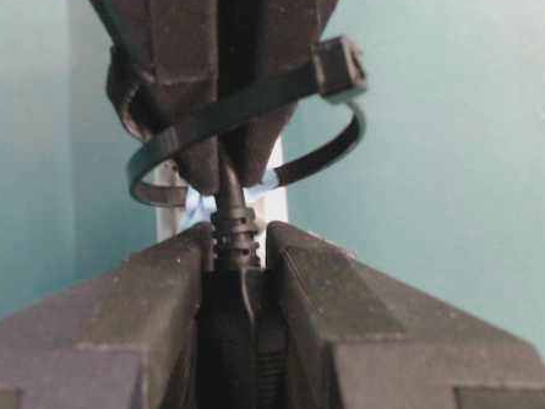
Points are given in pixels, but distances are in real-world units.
What distance is there between the point at 410,174 and the point at 82,227? A rough figure will do. Write numbers in words.
Answer:
nine centimetres
Camera-to-point at 321,261 range? A rough figure will do. Write numbers in words.
Answer:
twelve centimetres
What depth would a depth sensor at the camera report for the point at 270,343? A rough figure will do. Write numbers in words.
Answer:
fourteen centimetres
Does the camera see the point at 448,318 at a greater distance than the point at 410,174? (yes/no)
Answer:
no
The point at 82,227 — depth? A rough figure will do. Write numbers in words.
Answer:
twenty centimetres
In this photo, does the point at 157,314 lie less than 14 centimetres from the point the shot was taken from? (yes/no)
Answer:
yes
